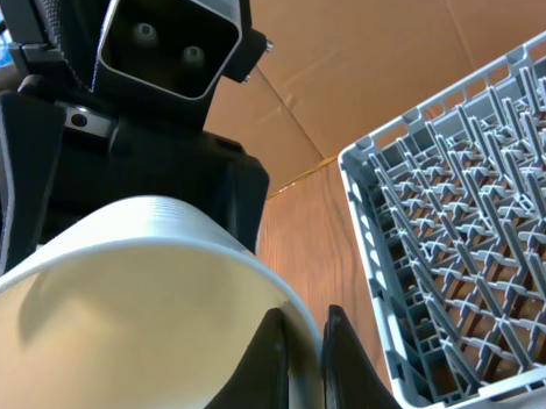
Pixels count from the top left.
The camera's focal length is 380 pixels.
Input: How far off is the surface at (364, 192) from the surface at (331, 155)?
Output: 10.2 inches
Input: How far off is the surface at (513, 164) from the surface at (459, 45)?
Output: 14.3 inches
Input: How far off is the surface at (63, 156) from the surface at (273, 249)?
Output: 26.0 inches
